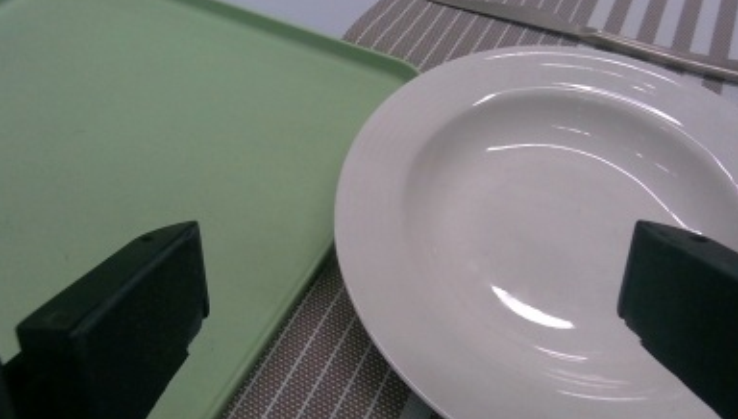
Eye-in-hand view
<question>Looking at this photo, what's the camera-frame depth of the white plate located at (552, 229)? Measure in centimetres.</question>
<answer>21 cm, roughly.</answer>
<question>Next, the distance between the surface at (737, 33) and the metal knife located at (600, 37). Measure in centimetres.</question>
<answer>They're about 9 cm apart.</answer>
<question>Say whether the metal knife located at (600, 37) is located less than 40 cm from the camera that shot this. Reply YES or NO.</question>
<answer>YES.</answer>
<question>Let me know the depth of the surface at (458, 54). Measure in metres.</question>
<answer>0.29 m from the camera.</answer>
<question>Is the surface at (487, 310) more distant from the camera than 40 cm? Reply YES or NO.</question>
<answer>NO.</answer>
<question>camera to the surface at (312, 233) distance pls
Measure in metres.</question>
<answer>Somewhere near 0.22 m.</answer>
